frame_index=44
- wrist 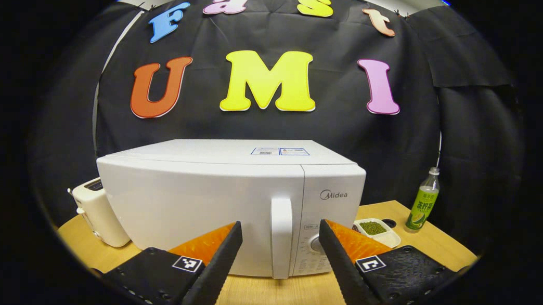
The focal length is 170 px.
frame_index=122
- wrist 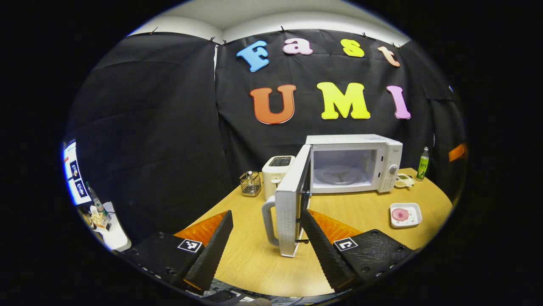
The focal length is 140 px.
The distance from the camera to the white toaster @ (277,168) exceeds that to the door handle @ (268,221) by 25.3 cm.
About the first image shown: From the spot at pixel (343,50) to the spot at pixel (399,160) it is 57.7 cm.
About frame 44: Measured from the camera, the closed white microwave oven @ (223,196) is 16.3 cm away.
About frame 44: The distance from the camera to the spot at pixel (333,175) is 15.7 cm.
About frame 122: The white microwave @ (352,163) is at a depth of 60.1 cm.
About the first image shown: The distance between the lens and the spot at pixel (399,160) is 54.9 cm.
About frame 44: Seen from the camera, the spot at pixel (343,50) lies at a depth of 51.2 cm.
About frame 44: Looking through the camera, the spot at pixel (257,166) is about 16.8 cm away.
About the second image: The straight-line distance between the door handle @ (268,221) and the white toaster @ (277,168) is 27.0 cm.
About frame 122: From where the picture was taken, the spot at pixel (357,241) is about 6.2 cm away.
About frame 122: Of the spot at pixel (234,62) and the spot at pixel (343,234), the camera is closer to the spot at pixel (343,234).
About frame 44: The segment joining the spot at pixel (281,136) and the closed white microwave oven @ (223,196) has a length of 42.2 cm.
